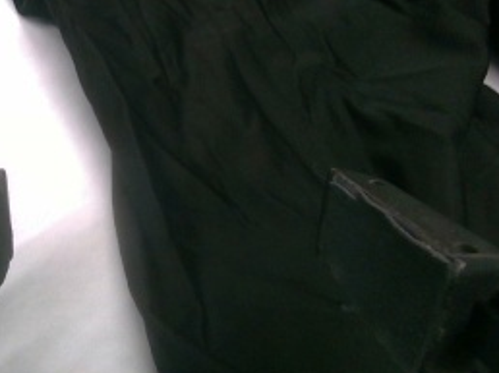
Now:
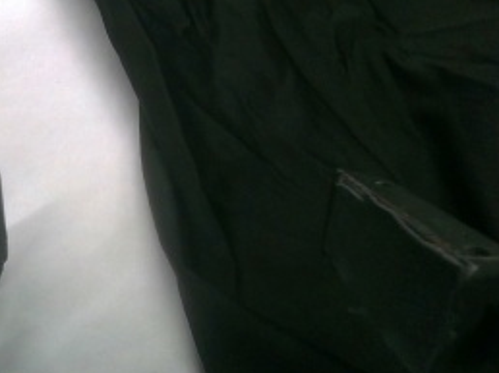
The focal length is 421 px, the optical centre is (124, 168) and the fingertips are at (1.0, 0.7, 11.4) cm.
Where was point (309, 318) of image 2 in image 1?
[272, 360]
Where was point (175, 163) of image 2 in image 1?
[143, 211]
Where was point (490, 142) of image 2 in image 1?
[439, 185]
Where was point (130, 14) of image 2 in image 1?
[101, 66]
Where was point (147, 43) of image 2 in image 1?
[118, 94]
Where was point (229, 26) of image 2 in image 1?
[198, 73]
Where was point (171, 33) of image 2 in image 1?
[142, 82]
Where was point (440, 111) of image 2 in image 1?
[394, 154]
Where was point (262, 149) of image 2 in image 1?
[228, 194]
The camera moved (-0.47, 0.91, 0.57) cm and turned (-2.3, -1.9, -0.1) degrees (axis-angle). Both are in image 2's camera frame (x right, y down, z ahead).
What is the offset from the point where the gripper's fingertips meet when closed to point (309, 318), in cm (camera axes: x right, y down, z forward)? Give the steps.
In image 1: (272, 360)
Lens distortion: small
Without the rotation = (272, 360) rotated by (2.3, 1.9, 0.1) degrees = (285, 342)
Disparity in x = 285 − 309 = -24 px
Pixels from centre = 285 − 124 = 161 px
Depth = (focal length × move right − pixels from centre × move ahead) / disparity = (421 × (-0.47) − 161 × 0.57) / (-24) = (-197.87 − 91.77) / (-24) = -289.64 / (-24) = 12.1 cm
Right of the camera = (x − centre x) × depth / focal length = (309 − 124) × 12.1 / 421 = 5.3 cm
Down from the camera = (y − centre y) × depth / focal length = (318 − 168) × 12.1 / 421 = 4.3 cm
From the fingertips = (right, down, depth) − fingertips = (5.3, 4.3, 12.1) − (1.0, 0.7, 11.4) = (4.3, 3.6, 0.7) cm
Between the fingers? no
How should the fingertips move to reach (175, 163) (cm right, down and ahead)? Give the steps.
In image 1: (143, 211)
Lens distortion: small
Without the rotation = (143, 211) rotated by (2.3, 1.9, 0.1) degrees = (157, 194)
Disparity in y = 194 − 163 = 31 px
Pixels from centre = 194 − 168 = 26 px
Depth = (focal length × move down − pixels from centre × move ahead) / disparity = (421 × 0.91 − 26 × 0.57) / 31 = (383.11 − 14.82) / 31 = 368.29 / 31 = 11.9 cm
Right of the camera = (x − centre x) × depth / focal length = (175 − 124) × 11.9 / 421 = 1.4 cm
Down from the camera = (y − centre y) × depth / focal length = (163 − 168) × 11.9 / 421 = -0.1 cm
From the fingertips = (right, down, depth) − fingertips = (1.4, -0.1, 11.9) − (1.0, 0.7, 11.4) = (0.4, -0.8, 0.5) cm
Between the fingers? maybe
